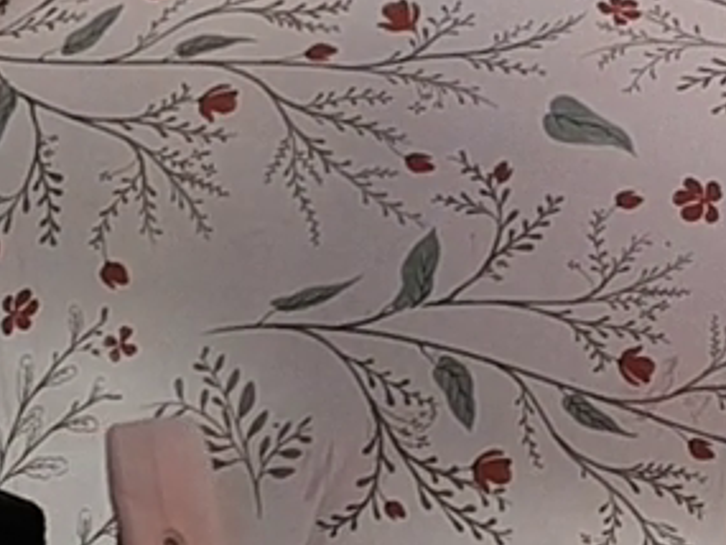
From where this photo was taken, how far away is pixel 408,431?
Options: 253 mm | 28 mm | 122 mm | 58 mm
253 mm
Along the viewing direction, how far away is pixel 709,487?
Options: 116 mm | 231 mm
231 mm
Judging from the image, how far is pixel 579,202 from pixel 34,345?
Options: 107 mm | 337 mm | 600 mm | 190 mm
190 mm
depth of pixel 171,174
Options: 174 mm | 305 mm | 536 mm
305 mm
